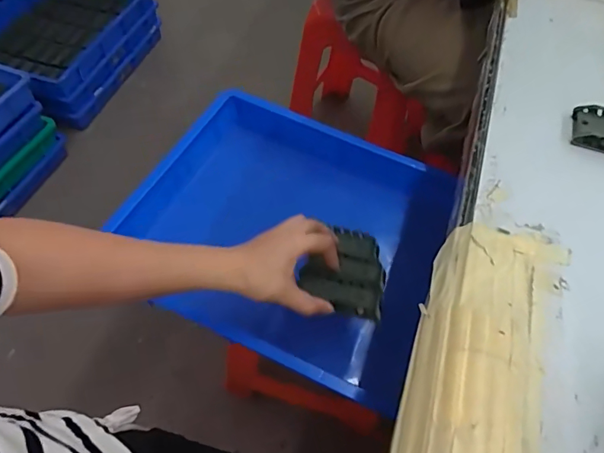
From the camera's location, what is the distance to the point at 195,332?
3.538 ft

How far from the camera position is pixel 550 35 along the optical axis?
1.601ft

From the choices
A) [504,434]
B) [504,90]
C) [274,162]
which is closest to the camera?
[504,434]

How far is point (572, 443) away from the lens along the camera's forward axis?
0.26m

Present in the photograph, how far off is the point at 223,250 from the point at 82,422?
19.3 centimetres

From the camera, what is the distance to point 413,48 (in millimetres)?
806

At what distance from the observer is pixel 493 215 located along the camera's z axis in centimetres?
34.7

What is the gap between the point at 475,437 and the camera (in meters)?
0.25

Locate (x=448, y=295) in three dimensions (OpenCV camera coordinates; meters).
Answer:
(0.106, 0.050, 0.314)

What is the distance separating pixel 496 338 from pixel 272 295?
0.23m

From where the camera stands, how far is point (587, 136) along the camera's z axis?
38.4 centimetres

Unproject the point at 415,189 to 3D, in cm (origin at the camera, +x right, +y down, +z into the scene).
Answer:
(17.6, -5.7, 67.8)

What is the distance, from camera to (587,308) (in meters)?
0.31

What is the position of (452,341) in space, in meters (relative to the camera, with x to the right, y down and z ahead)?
(0.100, 0.076, 0.288)

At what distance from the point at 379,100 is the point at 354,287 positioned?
2.581ft

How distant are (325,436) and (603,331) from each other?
2.573 ft

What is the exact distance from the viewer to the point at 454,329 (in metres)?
0.29

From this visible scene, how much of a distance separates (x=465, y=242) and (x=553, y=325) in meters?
0.08

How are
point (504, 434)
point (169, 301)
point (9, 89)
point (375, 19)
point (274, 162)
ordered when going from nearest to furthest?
point (504, 434)
point (169, 301)
point (274, 162)
point (375, 19)
point (9, 89)

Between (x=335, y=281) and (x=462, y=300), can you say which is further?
(x=335, y=281)

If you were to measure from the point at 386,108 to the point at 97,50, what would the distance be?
2.796 ft

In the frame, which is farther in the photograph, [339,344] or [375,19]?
[375,19]

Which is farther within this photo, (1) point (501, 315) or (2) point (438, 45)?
(2) point (438, 45)
